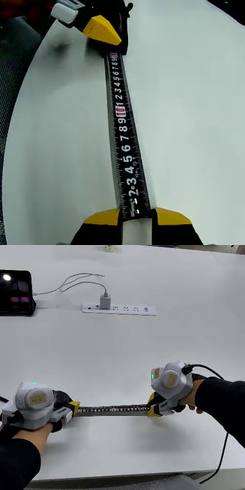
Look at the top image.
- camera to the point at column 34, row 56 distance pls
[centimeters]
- about 26.6 centimeters
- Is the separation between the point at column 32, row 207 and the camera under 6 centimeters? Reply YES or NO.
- NO
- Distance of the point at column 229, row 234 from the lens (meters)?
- about 0.093 meters
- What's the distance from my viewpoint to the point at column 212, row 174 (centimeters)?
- about 12.5 centimeters
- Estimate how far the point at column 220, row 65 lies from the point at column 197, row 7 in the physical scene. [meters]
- about 0.294 meters
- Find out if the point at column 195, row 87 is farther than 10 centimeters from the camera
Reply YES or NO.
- YES
